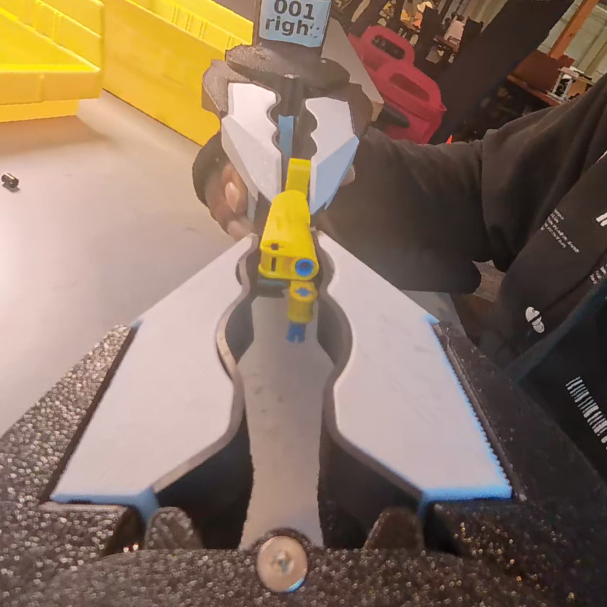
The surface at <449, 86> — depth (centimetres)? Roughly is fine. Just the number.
124
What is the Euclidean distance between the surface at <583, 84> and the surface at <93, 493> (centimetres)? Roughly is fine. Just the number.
480
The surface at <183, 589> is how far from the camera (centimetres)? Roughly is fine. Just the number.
5
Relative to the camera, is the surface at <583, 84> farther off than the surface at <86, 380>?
Yes.
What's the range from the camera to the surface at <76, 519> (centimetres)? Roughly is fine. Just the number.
6
